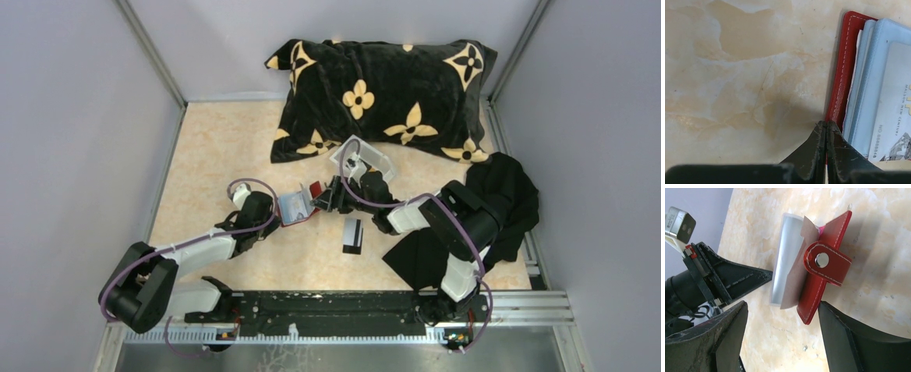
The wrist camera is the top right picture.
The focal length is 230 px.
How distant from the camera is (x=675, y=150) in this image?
0.127 metres

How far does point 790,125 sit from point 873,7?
96 mm

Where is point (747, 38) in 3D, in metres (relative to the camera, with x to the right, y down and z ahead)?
(-0.021, -0.029, 0.127)

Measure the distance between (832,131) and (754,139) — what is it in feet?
0.155

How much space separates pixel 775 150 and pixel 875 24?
4.01 inches

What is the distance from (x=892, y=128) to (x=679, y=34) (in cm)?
14.0

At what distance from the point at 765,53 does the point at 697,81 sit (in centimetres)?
3.8

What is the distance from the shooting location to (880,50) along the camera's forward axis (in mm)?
137

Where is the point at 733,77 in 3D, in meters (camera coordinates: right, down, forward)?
(-0.028, -0.008, 0.128)

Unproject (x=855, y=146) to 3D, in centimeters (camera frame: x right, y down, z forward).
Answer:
(4.6, 3.7, 14.6)

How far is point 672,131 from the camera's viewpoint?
4.90 inches

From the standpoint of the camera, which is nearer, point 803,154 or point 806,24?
point 803,154

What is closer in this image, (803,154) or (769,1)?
(803,154)

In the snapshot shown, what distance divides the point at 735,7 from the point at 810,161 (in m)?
0.087

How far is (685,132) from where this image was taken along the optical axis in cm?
12.6

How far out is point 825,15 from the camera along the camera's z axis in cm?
13.7

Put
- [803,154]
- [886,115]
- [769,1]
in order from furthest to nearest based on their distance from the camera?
[886,115] → [769,1] → [803,154]

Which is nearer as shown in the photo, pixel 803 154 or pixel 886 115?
pixel 803 154

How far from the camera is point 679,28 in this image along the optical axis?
0.383 ft

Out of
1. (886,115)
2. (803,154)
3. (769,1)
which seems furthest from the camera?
(886,115)

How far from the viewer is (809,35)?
0.446 ft

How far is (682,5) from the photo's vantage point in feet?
0.378

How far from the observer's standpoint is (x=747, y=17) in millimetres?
124
